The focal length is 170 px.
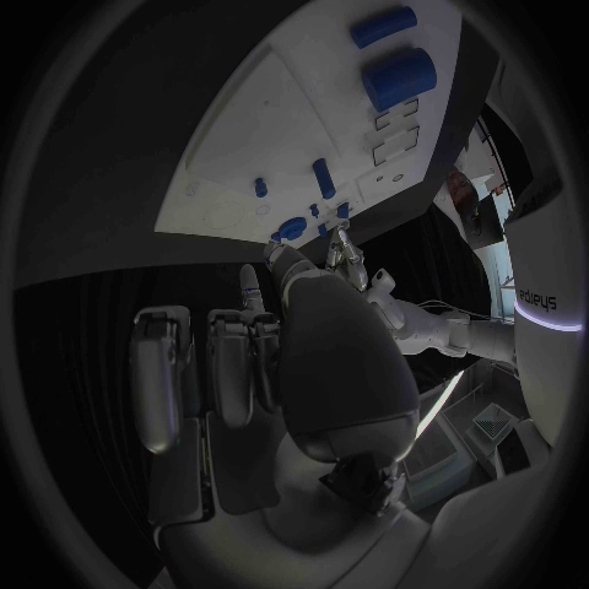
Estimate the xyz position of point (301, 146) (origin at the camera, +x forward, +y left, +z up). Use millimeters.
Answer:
(140, -11, 119)

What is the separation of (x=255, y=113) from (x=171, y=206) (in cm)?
13.6

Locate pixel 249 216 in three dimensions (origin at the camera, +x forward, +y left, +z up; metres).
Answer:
(0.252, 0.067, 0.102)

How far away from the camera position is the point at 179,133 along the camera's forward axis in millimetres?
95

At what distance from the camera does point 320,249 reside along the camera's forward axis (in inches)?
24.40

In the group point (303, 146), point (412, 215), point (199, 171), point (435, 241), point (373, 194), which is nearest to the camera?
point (199, 171)

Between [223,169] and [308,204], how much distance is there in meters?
0.179

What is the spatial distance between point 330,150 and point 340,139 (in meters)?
0.021

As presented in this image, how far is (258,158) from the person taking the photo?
13.7cm

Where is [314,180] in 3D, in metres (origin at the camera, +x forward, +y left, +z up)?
(0.198, -0.032, 0.121)

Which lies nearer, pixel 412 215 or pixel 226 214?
pixel 226 214

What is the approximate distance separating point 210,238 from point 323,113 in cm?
23.7

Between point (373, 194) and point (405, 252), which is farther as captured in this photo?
point (405, 252)

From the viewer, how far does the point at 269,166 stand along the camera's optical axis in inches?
5.97

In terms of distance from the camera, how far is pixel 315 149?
0.487 feet

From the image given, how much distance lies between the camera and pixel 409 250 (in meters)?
1.053

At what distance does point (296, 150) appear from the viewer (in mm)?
143

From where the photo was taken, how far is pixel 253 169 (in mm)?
149

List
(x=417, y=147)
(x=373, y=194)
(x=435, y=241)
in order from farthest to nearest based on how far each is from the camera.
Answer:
1. (x=435, y=241)
2. (x=373, y=194)
3. (x=417, y=147)

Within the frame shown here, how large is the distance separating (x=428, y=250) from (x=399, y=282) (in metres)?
0.388

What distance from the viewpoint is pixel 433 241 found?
103.0cm

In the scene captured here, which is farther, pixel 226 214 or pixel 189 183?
pixel 226 214

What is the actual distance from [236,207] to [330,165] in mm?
138
